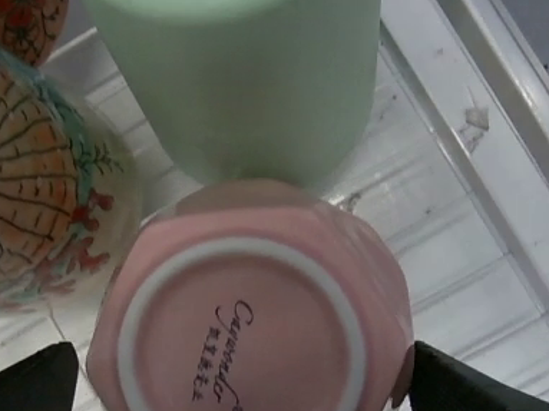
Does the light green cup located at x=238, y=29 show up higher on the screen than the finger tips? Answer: Yes.
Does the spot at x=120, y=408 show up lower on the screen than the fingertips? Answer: Yes.
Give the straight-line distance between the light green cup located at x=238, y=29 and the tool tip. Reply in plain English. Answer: Straight-line range from the fingertips to the light green cup located at x=238, y=29: 0.080 meters.
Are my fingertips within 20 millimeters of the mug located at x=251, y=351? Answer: no
